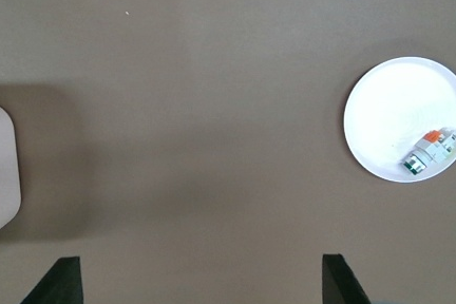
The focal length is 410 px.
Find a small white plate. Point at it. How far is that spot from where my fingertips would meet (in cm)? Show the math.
Where the fingertips would meet: at (202, 263), depth ≈ 16.4 cm
Small white plate: at (409, 96), depth ≈ 60.1 cm
Forward = object depth − fingertip depth = 60.1 − 16.4 = 43.7 cm
Right of the fingertips ≈ 27.7 cm
Down from the fingertips ≈ -8.6 cm
Straight-line distance = √(forward² + right² + down²) = √(43.7² + 27.7² + (-8.6)²) = 52.4 cm
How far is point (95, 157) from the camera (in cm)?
64.1
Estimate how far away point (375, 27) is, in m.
0.599
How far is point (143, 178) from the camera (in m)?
0.641
